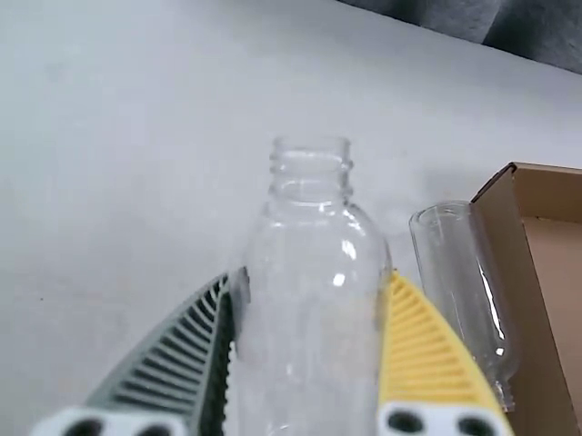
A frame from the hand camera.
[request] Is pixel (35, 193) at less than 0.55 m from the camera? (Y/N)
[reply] Y
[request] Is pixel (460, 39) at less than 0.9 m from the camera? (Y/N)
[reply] Y
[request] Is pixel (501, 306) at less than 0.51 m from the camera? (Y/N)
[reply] Y
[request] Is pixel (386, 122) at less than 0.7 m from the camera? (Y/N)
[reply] Y
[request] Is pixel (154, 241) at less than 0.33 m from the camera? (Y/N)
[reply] Y
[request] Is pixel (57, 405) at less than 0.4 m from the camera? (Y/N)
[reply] Y
